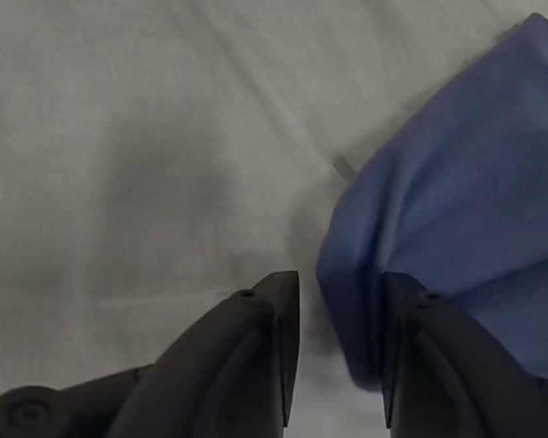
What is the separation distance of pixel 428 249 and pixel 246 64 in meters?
0.126

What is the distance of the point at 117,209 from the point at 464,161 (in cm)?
15.7

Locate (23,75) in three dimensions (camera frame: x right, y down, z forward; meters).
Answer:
(-0.133, -0.062, 0.157)

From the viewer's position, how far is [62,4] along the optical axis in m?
0.177

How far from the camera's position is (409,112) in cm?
18.1

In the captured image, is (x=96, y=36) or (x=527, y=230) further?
(x=96, y=36)

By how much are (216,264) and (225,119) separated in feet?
0.216

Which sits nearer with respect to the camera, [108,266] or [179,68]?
[108,266]

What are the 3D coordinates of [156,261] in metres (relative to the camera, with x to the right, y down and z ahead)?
(-0.044, 0.017, 0.139)

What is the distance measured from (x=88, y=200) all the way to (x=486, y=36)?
28.1 cm

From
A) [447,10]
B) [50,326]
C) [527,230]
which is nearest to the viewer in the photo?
[50,326]

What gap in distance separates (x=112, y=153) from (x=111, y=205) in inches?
0.94

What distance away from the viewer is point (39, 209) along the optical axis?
13.7 cm

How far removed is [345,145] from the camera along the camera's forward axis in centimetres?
16.8

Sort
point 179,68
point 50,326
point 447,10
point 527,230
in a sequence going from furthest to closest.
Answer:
point 447,10 → point 179,68 → point 527,230 → point 50,326

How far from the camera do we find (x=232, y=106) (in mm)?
168

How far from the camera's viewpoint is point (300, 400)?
0.127 metres

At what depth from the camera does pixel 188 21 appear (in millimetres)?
185

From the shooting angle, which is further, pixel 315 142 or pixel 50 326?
pixel 315 142

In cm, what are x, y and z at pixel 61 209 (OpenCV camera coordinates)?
(-8.6, 0.1, 13.9)

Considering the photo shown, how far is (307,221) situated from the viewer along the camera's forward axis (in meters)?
0.152

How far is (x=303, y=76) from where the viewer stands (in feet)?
0.592
